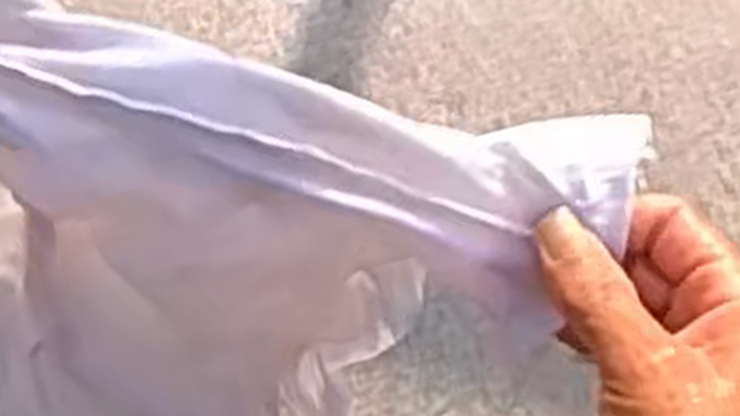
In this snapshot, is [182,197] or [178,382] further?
[178,382]

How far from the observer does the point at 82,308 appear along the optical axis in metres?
0.65

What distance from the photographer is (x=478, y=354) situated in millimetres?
1605

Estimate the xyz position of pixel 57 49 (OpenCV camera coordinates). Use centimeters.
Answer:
(-10.5, -5.4, 45.5)

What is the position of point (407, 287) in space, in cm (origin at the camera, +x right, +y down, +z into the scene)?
(1.8, 3.9, 67.0)

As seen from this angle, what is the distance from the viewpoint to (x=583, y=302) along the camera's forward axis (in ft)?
1.42

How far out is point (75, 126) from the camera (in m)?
0.46

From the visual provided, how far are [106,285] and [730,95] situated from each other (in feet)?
4.43

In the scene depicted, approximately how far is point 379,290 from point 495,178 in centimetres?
22.6

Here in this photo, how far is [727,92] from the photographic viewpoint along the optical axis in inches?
72.23

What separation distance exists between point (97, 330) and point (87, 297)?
17mm

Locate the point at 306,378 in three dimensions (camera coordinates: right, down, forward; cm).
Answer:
(-3.3, 9.1, 71.6)

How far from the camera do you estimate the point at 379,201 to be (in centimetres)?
45.3

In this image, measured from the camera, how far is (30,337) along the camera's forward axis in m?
0.66

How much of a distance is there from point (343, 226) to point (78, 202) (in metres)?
0.10

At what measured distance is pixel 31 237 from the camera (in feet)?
2.05

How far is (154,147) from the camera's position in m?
0.46

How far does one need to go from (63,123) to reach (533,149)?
0.16 m

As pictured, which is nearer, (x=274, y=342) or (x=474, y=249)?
(x=474, y=249)

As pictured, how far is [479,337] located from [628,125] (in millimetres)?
1164
